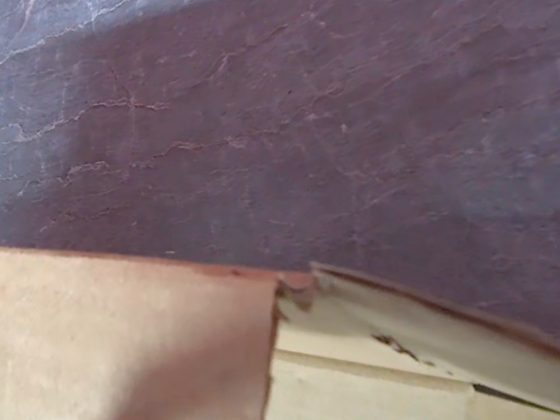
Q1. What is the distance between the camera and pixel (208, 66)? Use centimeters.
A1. 30.9 centimeters.

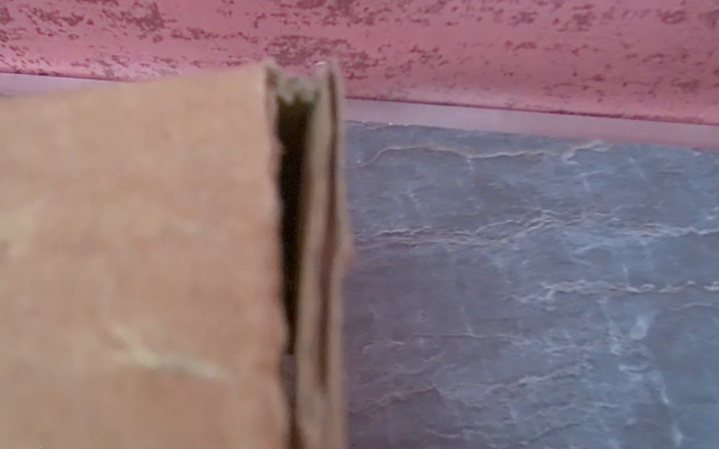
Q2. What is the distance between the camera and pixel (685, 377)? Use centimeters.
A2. 21.3 centimeters.

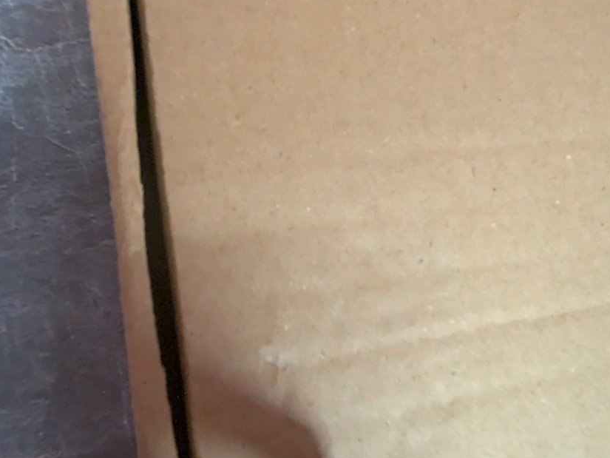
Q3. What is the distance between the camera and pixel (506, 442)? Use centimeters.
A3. 11.8 centimeters.

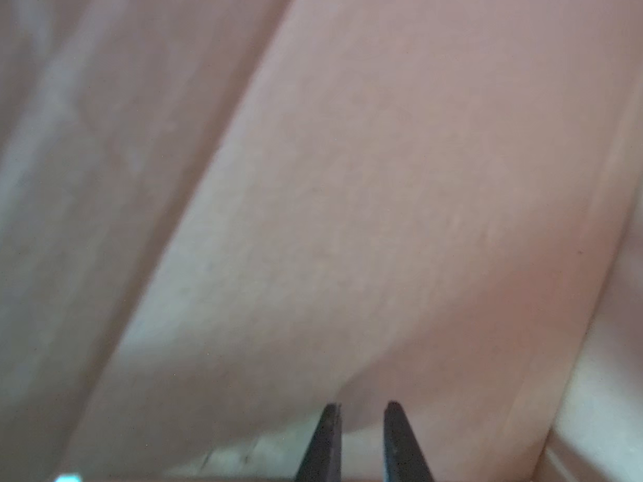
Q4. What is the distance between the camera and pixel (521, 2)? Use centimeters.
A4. 8.6 centimeters.

